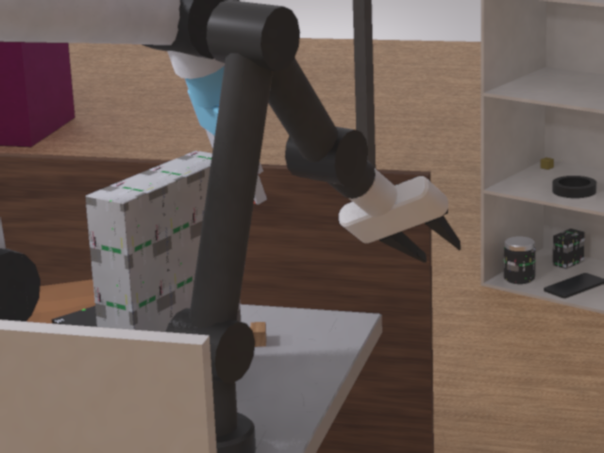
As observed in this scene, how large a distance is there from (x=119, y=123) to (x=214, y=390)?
375.1 cm

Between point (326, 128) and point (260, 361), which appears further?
point (260, 361)

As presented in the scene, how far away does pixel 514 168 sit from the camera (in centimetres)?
383.2

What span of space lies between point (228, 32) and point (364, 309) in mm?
887

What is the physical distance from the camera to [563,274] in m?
3.846

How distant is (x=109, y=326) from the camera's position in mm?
1801

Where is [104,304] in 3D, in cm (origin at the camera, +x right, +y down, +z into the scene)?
(-22.9, 9.0, 179.5)

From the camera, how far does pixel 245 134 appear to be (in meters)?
1.662

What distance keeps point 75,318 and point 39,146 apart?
3.137 metres

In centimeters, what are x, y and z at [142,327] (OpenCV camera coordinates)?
(-18.5, 11.7, 179.2)

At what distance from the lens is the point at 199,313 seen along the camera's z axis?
66.28 inches

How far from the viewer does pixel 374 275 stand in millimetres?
2430

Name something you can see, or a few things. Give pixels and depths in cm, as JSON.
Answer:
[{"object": "block", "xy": [259, 333], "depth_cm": 202.4}]

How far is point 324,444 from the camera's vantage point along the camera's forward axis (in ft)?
8.386

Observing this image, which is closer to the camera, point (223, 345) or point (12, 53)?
point (223, 345)

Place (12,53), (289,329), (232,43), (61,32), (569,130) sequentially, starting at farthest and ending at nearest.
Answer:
(12,53)
(569,130)
(289,329)
(61,32)
(232,43)

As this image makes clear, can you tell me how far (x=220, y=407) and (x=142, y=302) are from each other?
0.165m

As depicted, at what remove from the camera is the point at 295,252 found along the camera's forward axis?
245.3cm
